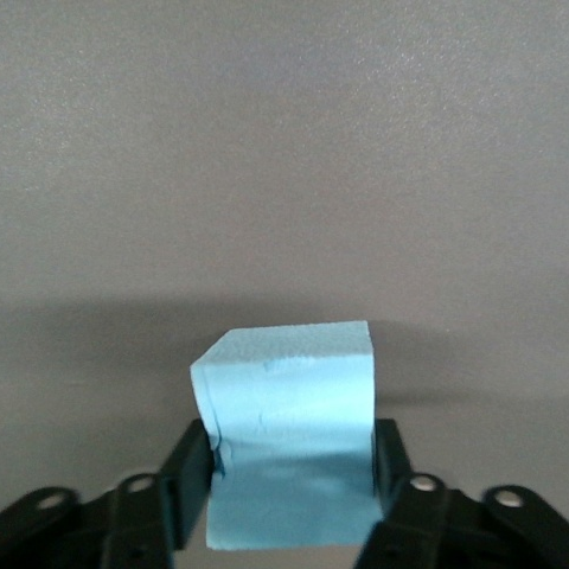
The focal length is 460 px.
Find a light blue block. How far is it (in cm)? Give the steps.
Location: (282, 391)
Opposite edges: (210, 440), (371, 431)
Apparent size = √((371 − 210)² + (440 − 431)²) = 161 px
True size ≈ 5.0 cm
Distance from the camera = focal length × true size / apparent size = 460 × 5.0 / 161 = 14.3 cm
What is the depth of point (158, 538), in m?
0.088
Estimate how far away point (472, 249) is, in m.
0.203
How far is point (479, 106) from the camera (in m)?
0.193
